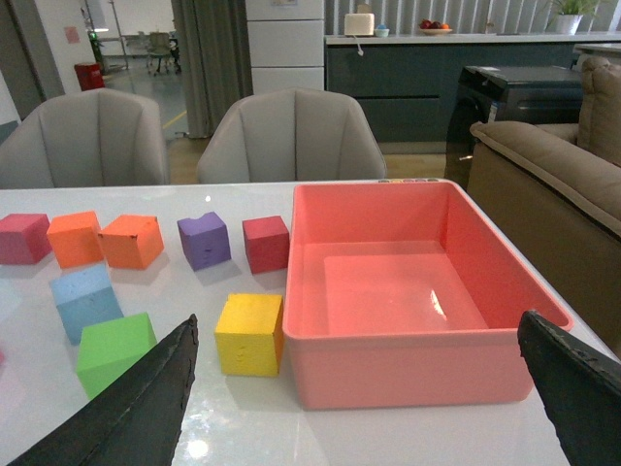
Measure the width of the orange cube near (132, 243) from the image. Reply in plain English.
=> Measured across, the orange cube near (132, 243) comes to 88 mm.
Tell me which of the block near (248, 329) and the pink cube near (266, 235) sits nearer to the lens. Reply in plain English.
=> Of the pink cube near (266, 235) and the block near (248, 329), the one nearer the lens is the block.
